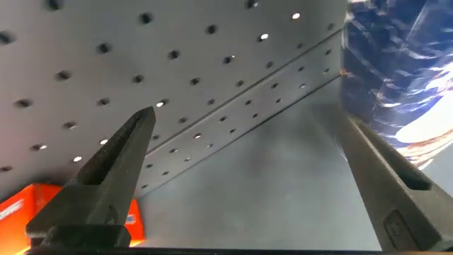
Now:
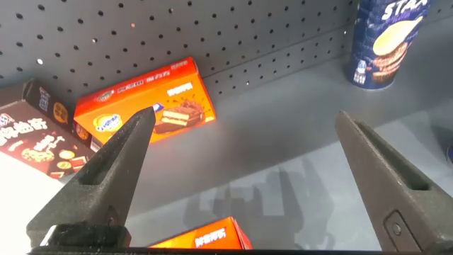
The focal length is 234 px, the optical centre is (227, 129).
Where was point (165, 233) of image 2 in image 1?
out of view
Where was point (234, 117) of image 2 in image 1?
[174, 232]
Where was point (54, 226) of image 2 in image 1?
on the gripper
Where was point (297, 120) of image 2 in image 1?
[286, 237]
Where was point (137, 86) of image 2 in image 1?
out of view
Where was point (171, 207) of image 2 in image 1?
out of view
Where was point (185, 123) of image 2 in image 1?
out of view
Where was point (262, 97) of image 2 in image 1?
[219, 181]
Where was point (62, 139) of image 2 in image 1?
out of view
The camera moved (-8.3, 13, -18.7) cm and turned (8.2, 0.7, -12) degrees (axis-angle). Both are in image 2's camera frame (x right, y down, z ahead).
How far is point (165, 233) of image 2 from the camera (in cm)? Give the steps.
Same point in image 1: out of view, so can't triangulate
Estimated depth ≈ 29.1 cm
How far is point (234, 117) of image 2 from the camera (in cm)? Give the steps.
Same point in image 1: (174, 232)
Lens distortion: small
With the camera's turn undone = (174, 232) rotated by (-8.2, -0.7, 12) degrees = (141, 260)
Disparity in y = 260 - 117 = 143 px
Pixels from centre = 260 - 129 = 131 px
Depth = (focal length × move down - pixels from centre × move ahead) / disparity = (234 × 13 - 131 × (-18.7)) / 143 = (3042 - (-2449.7)) / 143 = 5491.7 / 143 = 38.4 cm
